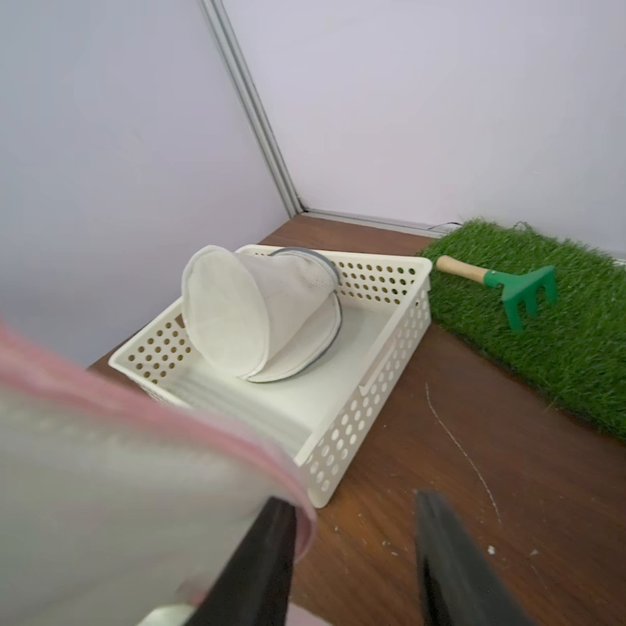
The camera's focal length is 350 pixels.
Along where the gripper points, the separation between its tips and the white perforated basket located at [284, 413] is 25.9 cm.
Relative to the jaws, the side-to-side position of the white perforated basket located at [284, 413] is 6.9 cm to the left.
